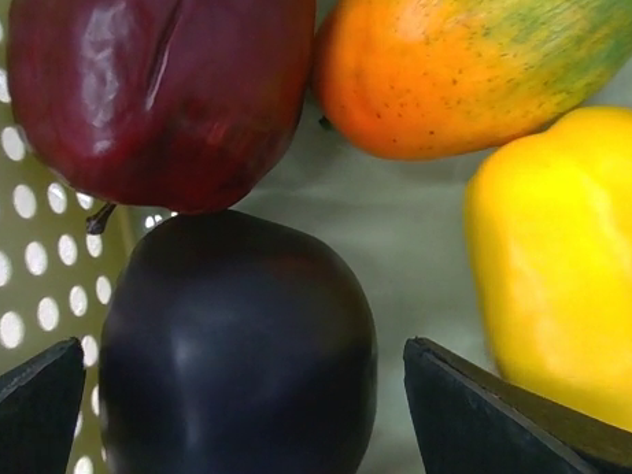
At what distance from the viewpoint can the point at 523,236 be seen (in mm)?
141

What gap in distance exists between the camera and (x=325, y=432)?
0.134 m

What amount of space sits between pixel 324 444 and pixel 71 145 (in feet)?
0.286

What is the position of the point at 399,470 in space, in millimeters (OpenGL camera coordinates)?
(27, -77, -197)

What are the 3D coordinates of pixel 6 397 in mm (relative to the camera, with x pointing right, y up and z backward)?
(-53, -28, -96)

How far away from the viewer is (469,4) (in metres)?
0.132

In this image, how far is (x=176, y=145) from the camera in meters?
0.129

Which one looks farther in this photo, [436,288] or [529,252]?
[436,288]

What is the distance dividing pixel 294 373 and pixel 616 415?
0.221 ft

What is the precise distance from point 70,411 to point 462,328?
11.8 cm

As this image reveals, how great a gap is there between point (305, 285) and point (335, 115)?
4.6 cm

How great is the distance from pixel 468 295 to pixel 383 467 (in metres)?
0.064

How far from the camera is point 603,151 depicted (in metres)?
0.139

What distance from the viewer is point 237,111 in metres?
0.132

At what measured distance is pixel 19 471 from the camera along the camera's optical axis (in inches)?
3.96

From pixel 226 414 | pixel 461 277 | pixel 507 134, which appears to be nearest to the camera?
pixel 226 414

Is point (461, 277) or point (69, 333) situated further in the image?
point (461, 277)

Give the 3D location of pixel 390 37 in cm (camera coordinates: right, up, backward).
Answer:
(1.6, 4.5, -13.8)

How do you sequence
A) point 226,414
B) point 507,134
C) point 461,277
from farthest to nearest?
point 461,277, point 507,134, point 226,414

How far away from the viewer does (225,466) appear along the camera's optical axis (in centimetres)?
12.5

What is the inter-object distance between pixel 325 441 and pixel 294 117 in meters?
0.077

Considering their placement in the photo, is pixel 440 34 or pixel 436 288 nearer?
pixel 440 34

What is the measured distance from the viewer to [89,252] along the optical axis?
0.166 metres
